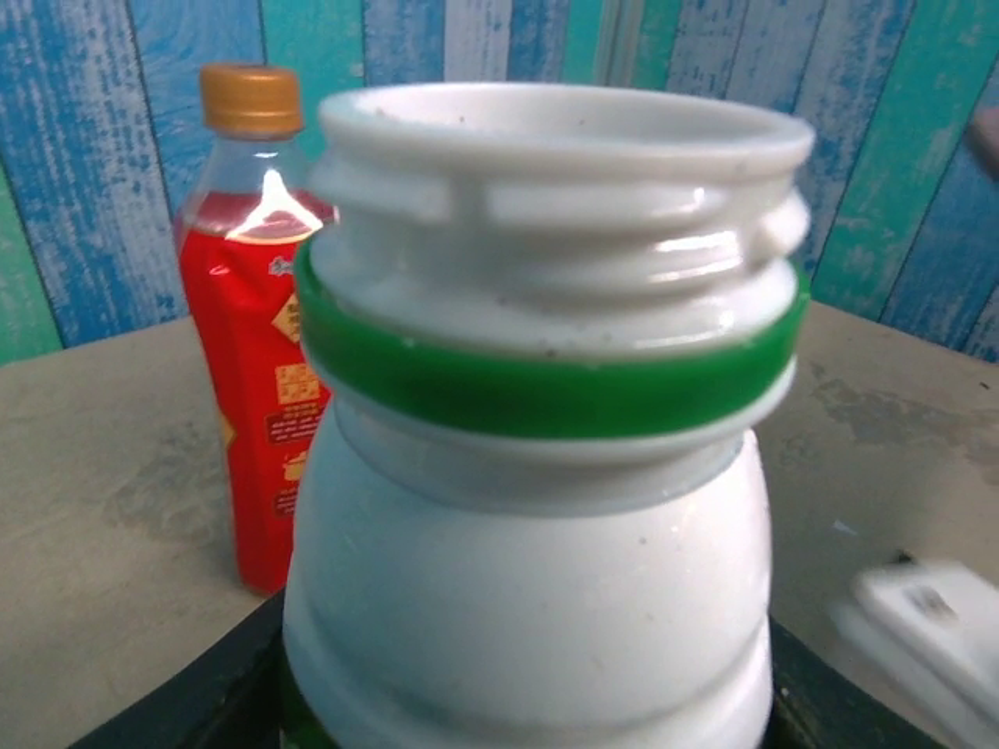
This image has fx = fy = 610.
Assuming x increases rightward, does the orange cap at [247, 100] have a smaller x-coordinate than the image's centre pixel?
yes
Suppose the camera faces due south. Is the white bottle at [553, 295] on the west or east side of the orange cap at [247, 100]?
west
Does `assert z(the white bottle at [553, 295]) >= z(the orange cap at [247, 100])` pass, with z the distance along the camera's optical axis?
no
